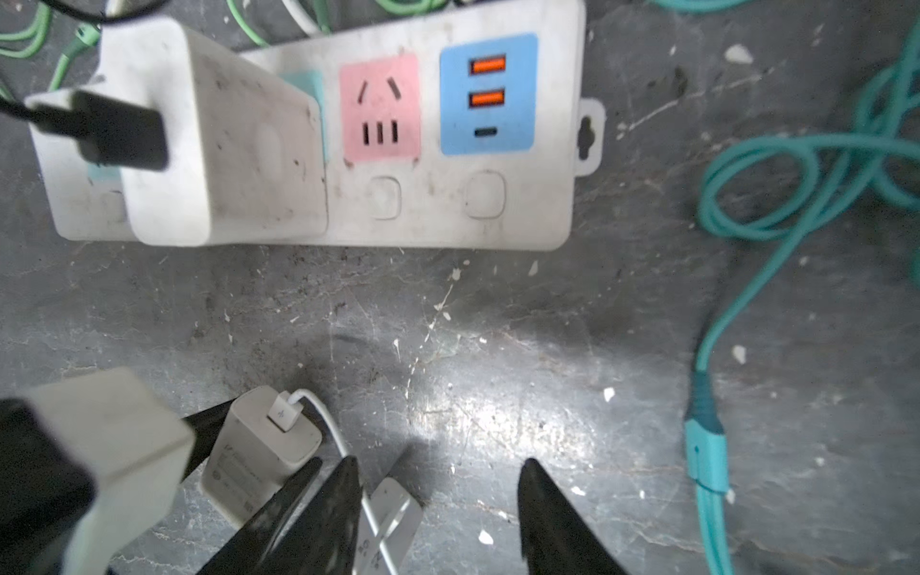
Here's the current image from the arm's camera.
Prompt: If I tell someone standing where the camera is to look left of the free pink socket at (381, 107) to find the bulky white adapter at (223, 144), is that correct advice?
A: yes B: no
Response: A

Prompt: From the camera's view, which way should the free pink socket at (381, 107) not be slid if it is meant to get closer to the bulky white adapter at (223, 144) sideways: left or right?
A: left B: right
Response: B

